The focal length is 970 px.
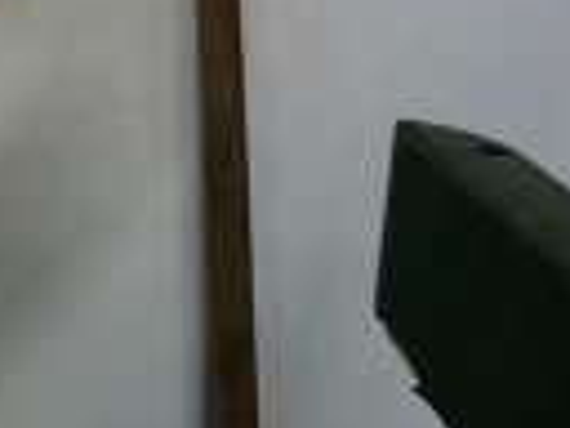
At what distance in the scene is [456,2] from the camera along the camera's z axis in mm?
165

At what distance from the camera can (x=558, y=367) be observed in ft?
0.273

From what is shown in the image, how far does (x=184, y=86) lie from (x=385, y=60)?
0.110 feet

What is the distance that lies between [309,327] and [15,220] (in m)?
0.049

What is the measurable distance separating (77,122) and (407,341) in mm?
62

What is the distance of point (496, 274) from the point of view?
90 millimetres

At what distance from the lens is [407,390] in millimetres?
162

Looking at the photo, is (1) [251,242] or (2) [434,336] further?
(1) [251,242]

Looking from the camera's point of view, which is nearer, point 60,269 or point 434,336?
point 434,336

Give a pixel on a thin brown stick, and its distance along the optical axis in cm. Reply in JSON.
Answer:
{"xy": [215, 149], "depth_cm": 14.9}

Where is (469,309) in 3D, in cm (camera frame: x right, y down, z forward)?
(1.6, 0.8, 9.5)

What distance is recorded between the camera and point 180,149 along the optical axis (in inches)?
5.82

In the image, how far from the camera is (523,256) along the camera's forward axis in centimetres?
8.6

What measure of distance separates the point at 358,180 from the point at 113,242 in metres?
0.041

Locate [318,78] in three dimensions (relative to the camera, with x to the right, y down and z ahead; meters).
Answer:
(0.005, -0.022, 0.156)

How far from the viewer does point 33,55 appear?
0.139 metres

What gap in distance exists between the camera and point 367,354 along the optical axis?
160mm
